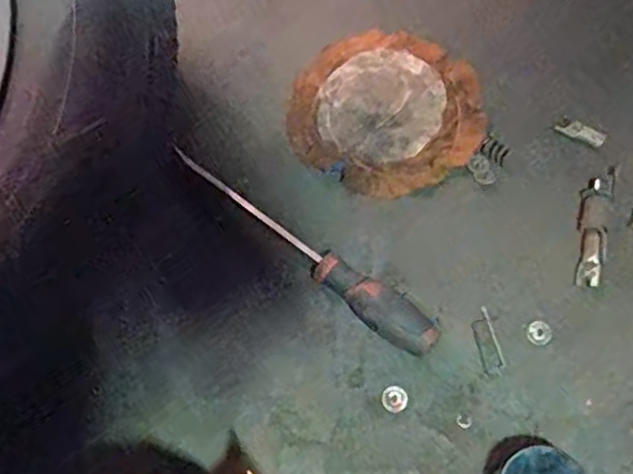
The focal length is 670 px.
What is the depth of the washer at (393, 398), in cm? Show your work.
Edge pixels: (394, 385), (394, 414)
Real size ≈ 2.2 cm
Size in pixels = 414 - 385 = 29 px
Distance = focal length · real size / size in pixels = 670 · 2.2 / 29 = 50.8 cm
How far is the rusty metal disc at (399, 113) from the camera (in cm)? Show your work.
Edge pixels: (285, 121), (487, 121)
Real size ≈ 18.9 cm
Size in pixels = 487 - 285 = 202 px
Distance = focal length · real size / size in pixels = 670 · 18.9 / 202 = 62.7 cm
